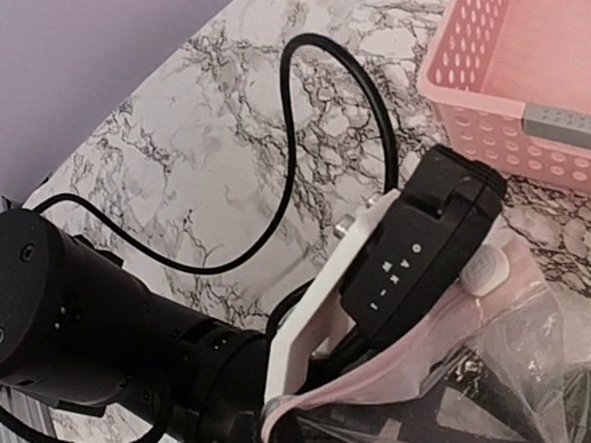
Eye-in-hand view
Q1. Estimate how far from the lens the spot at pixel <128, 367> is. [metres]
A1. The camera is 0.146 metres from the spot at pixel <128, 367>.

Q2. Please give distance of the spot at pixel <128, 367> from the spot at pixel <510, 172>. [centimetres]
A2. Roughly 25.1 centimetres in a straight line.

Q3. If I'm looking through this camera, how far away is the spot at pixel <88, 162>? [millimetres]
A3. I'd estimate 521 millimetres.

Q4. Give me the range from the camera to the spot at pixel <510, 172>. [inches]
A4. 11.0 inches from the camera.

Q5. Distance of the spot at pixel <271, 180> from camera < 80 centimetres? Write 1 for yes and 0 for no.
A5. 1

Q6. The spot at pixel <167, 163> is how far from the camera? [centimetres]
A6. 44.4 centimetres.

